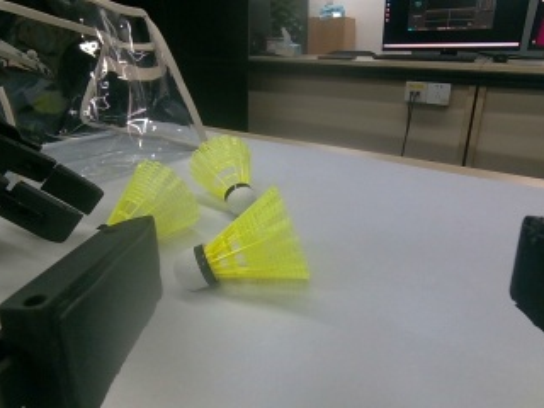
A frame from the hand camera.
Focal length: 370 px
Query: i need the depth for the point at (237, 141)
Result: 37.5 cm.
Query: What distance separates the point at (379, 99) from the camera?
Result: 148.5 cm.
Query: For my depth test, please say which of the point at (485, 228) and the point at (252, 170) is the farther object.
Result: The point at (252, 170).
